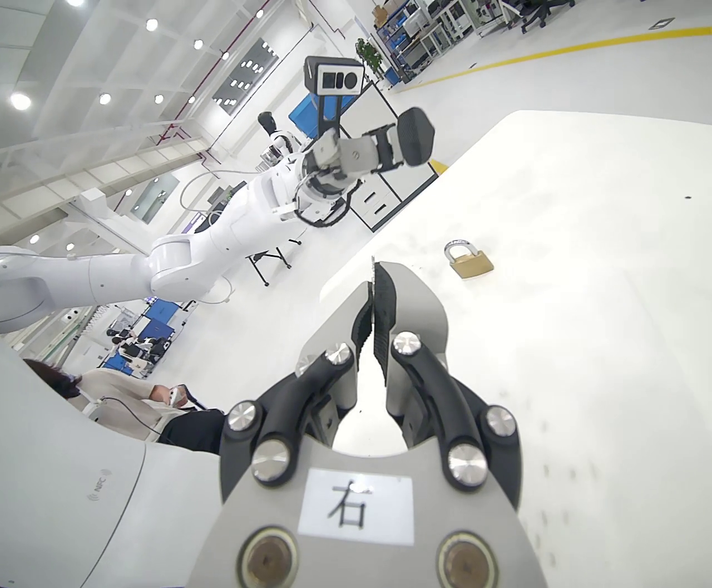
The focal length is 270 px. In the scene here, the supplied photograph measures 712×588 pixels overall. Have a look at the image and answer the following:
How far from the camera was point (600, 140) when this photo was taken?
1.059 feet

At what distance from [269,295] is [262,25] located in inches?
199.88

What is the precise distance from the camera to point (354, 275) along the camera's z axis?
1.955 feet

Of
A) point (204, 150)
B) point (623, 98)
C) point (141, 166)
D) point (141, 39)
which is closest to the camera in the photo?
point (623, 98)

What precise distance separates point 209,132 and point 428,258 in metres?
6.435

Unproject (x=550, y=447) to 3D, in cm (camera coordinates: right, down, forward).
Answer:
(14.0, 12.1, 18.6)

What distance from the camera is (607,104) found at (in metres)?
1.338

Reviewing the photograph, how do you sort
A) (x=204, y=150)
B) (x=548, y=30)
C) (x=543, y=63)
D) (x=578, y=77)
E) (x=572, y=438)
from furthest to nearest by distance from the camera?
(x=204, y=150) > (x=548, y=30) > (x=543, y=63) > (x=578, y=77) > (x=572, y=438)

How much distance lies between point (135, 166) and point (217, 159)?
1.432m

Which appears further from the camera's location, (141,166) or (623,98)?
(141,166)

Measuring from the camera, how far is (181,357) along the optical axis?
13.447ft

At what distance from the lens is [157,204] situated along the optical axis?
4.952m

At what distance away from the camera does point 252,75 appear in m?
4.935

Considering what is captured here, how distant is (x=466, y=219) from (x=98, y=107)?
5.260 metres

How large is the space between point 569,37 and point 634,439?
3.408 metres

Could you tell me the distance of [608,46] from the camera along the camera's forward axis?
163.9 cm

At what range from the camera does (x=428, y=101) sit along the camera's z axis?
3.802m

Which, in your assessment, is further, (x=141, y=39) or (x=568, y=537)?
(x=141, y=39)

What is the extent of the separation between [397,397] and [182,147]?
669.7cm

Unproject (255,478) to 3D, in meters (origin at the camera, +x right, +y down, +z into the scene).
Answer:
(-0.021, 0.041, 0.053)

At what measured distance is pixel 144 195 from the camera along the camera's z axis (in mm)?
4848

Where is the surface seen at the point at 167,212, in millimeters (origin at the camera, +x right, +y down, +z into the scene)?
(-3714, -1326, 5006)

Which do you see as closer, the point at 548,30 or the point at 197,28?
the point at 548,30
